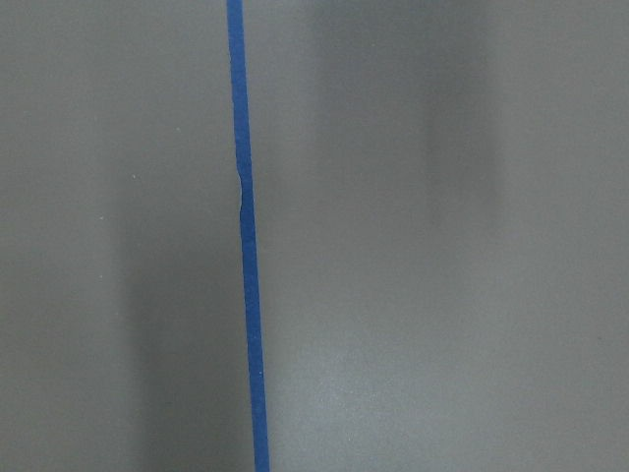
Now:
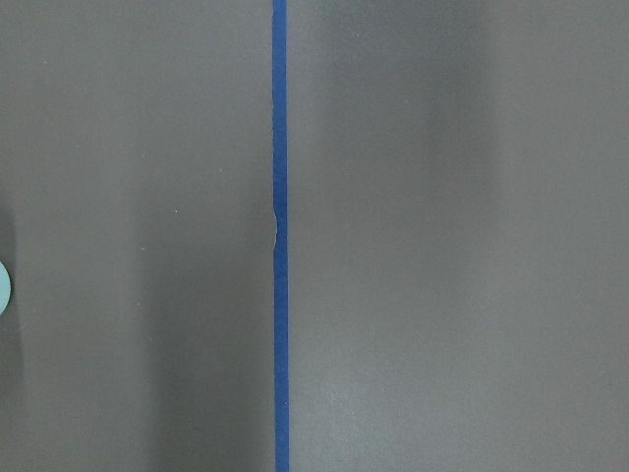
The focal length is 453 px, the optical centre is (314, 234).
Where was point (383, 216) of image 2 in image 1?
[354, 172]
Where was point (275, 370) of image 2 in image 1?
[248, 339]
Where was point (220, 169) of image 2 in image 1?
[178, 130]
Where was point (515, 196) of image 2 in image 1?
[493, 143]
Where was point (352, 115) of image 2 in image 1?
[315, 64]
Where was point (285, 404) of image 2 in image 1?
[260, 374]
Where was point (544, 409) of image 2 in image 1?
[530, 367]
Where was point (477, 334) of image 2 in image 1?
[457, 292]
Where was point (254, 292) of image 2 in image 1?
[221, 259]
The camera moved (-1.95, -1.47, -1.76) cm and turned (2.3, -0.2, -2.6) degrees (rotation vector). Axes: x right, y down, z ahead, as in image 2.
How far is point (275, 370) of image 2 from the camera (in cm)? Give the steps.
Match in image 1: (248, 339)
Lens distortion: small
With the camera's turn undone = (248, 339) rotated by (-2.3, 0.2, 2.6) degrees = (244, 355)
Parallax in x = 244 - 275 = -31 px
Pixels from centre = 244 - 314 = -70 px
Depth = (focal length · move right - pixels from centre · move ahead) / parallax = (453 · (-1.95) - (-70) · (-1.76)) / (-31) = (-883.35 - 123.2) / (-31) = -1006.55 / (-31) = 32.5 cm
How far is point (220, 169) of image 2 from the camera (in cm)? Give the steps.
Match in image 1: (178, 130)
Lens distortion: small
With the camera's turn undone = (178, 130) rotated by (-2.3, 0.2, 2.6) degrees = (185, 143)
Parallax in x = 185 - 220 = -35 px
Pixels from centre = 185 - 314 = -129 px
Depth = (focal length · move right - pixels from centre · move ahead) / parallax = (453 · (-1.95) - (-129) · (-1.76)) / (-35) = (-883.35 - 227.04) / (-35) = -1110.39 / (-35) = 31.7 cm
